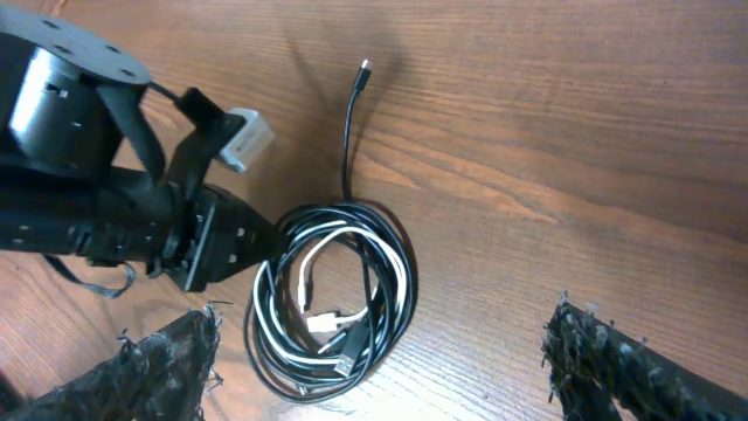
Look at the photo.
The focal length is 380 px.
The forward distance from the fingertips along the gripper's pointing direction to the white plug @ (x=240, y=152) is 19.3 cm.
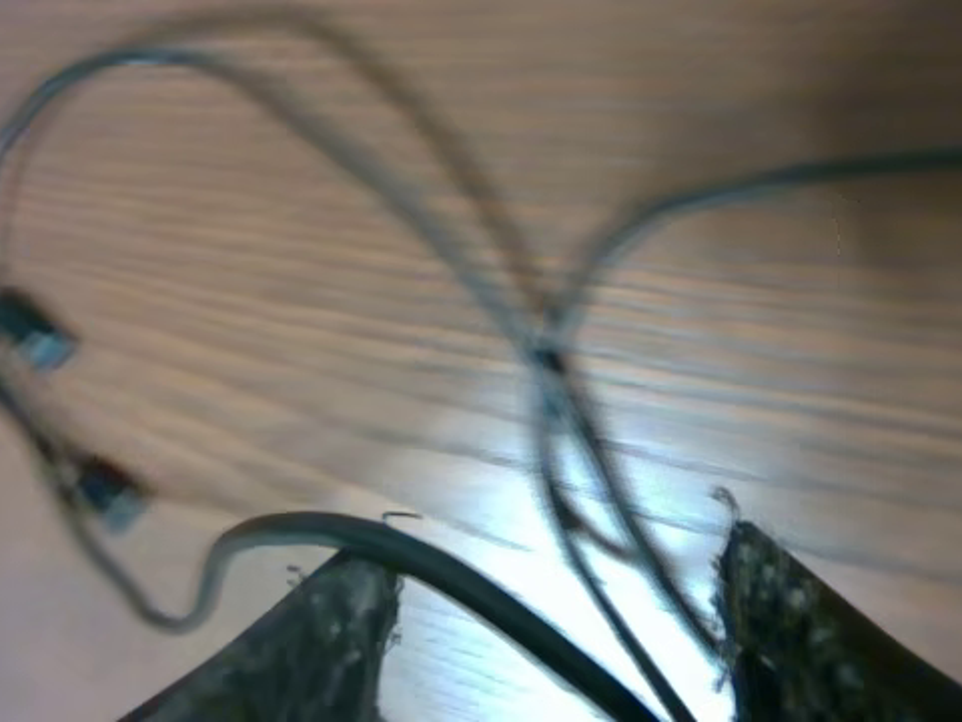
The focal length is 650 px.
The forward distance from the fingertips along the gripper's pointing direction to the black plug @ (x=11, y=317) is 17.4 cm.
